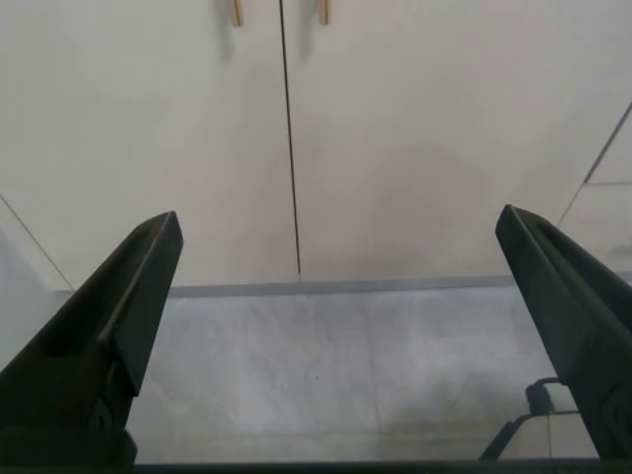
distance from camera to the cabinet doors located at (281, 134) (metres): 0.50
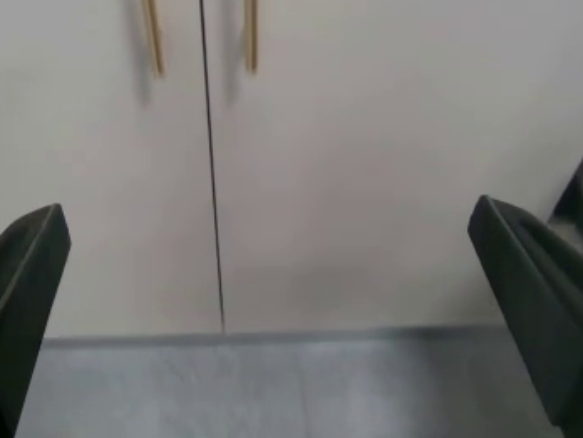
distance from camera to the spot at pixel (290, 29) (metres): 0.47
